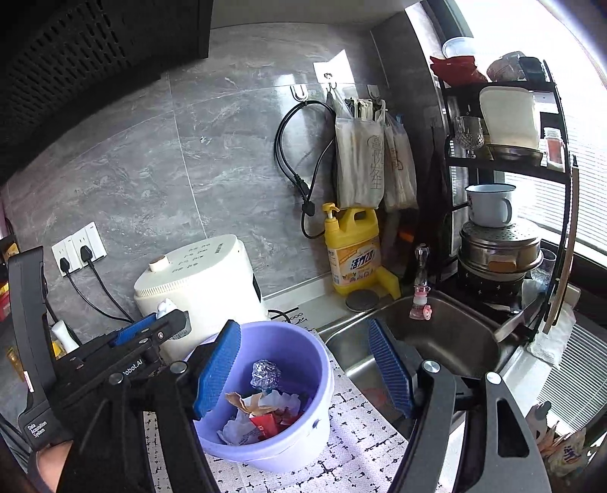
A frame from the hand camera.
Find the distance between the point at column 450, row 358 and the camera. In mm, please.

Approximately 474 mm

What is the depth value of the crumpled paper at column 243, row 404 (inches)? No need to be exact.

Approximately 9 in

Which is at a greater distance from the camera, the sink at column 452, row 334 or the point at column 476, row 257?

The sink at column 452, row 334

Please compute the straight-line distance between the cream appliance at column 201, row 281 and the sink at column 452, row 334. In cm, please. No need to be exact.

Approximately 56 cm

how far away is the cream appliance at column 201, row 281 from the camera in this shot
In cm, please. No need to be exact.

Approximately 29 cm

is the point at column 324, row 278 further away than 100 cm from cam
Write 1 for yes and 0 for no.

0

